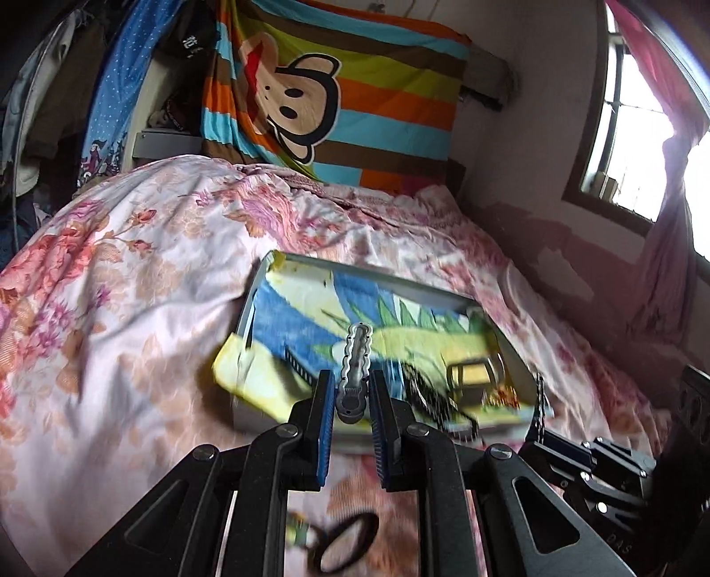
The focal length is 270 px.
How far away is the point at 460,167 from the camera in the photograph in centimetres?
159.8

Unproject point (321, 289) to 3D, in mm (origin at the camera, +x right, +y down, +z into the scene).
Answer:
(-39, -28, 371)

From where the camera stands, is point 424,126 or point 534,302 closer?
point 534,302

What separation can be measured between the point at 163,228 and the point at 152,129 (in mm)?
1139

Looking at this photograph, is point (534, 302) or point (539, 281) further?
point (539, 281)

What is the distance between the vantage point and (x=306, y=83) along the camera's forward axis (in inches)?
41.70

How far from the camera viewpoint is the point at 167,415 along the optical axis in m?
0.14

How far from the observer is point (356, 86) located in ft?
3.71

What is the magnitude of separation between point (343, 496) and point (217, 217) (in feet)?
1.19

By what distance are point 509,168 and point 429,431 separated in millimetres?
1762

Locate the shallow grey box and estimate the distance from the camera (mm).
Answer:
(372, 273), 396 mm

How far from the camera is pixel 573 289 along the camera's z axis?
84.3 centimetres

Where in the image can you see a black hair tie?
[344,543]

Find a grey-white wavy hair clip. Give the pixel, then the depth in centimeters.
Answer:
(356, 355), 13.2 centimeters

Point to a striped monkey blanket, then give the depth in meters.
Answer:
[328, 102], 1.163 meters

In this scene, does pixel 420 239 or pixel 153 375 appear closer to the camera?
pixel 153 375

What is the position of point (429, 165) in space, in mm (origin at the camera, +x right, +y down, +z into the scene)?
(480, -875, 1449)

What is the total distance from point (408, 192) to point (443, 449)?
1.60 m

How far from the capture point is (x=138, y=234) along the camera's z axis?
0.819 ft

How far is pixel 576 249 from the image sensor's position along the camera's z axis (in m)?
0.84

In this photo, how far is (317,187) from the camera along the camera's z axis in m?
1.13
